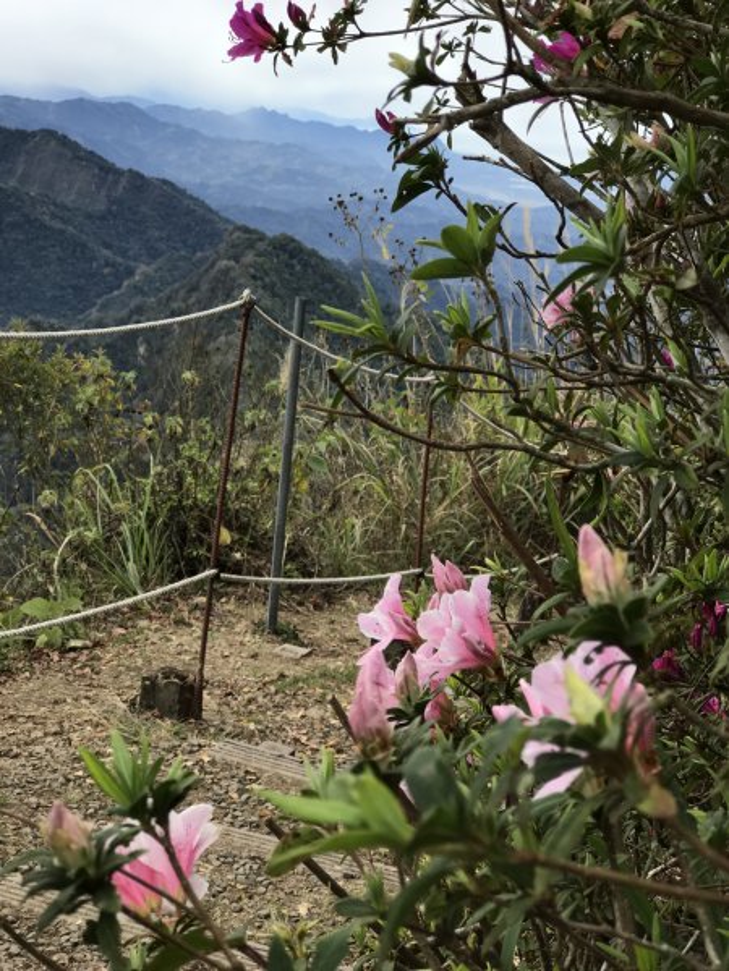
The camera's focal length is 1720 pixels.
Give me the width of the rusty metal post at pixel (221, 499), please. I need it in m. Number only. -> 0.02
Measure longest side of the rusty metal post at pixel (221, 499). I need it in m. Number only. -> 1.11
checking depth order, the wooden plank at pixel (323, 860) or the rusty metal post at pixel (221, 499) nearer the camera? -> wooden plank
